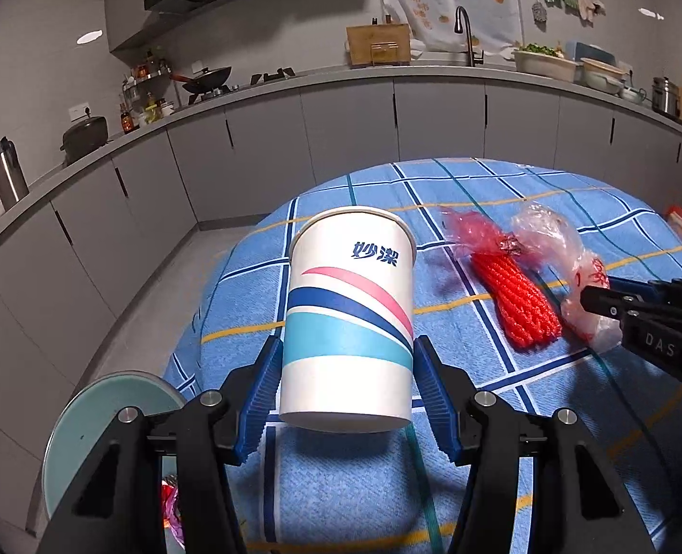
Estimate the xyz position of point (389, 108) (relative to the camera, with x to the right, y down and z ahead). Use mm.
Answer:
(216, -760, 1168)

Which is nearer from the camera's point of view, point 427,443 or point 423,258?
point 427,443

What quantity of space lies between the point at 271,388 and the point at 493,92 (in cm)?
146.5

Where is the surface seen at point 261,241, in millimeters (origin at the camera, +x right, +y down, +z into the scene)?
(-90, -40, 323)

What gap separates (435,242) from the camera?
0.945 feet

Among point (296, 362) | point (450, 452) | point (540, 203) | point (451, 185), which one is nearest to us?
point (450, 452)

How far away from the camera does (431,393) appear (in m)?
0.090

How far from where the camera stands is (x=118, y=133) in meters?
1.428

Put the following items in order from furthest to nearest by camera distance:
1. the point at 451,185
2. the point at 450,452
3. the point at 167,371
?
1. the point at 167,371
2. the point at 451,185
3. the point at 450,452

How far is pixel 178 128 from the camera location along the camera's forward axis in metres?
1.309

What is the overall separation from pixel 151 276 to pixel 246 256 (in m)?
1.357

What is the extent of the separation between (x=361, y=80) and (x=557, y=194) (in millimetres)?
1096

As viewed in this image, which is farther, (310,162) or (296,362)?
(310,162)

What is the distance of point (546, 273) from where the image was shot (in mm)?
234

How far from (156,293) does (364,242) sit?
1526 mm

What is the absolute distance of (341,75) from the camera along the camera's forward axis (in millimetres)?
1081

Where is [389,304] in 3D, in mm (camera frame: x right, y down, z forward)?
(18, 11, 110)

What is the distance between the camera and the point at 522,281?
0.652 feet

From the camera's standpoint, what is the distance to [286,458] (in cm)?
13.7

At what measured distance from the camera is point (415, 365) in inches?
4.39

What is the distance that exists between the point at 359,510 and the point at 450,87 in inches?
56.06

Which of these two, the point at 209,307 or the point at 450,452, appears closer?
the point at 450,452

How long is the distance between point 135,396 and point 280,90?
1.343 m
